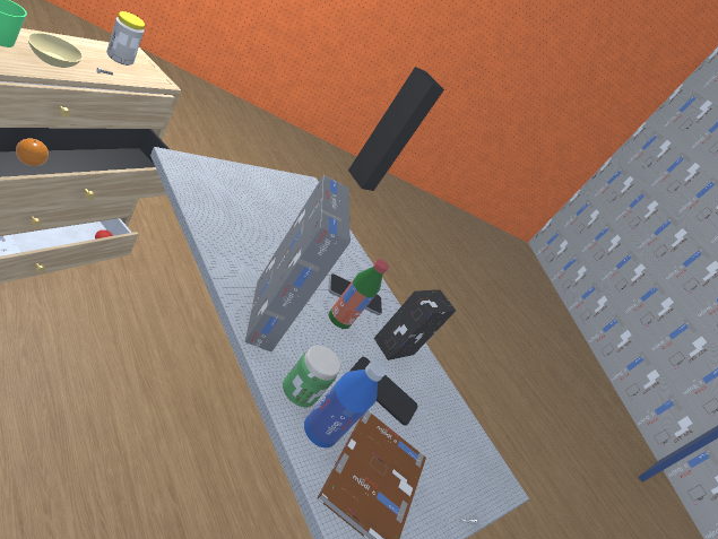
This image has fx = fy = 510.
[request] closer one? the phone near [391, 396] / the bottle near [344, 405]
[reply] bottle
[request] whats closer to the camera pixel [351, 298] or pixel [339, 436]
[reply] pixel [339, 436]
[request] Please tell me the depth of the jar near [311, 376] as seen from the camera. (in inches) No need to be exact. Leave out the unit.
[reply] 34
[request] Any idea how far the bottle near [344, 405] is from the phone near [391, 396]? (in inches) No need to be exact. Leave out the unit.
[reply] 10
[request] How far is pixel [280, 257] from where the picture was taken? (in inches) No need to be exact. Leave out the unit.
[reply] 38
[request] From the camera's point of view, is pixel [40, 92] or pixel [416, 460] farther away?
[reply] pixel [40, 92]
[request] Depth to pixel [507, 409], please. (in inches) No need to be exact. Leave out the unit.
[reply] 102
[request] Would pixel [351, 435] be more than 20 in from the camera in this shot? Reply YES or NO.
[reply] YES
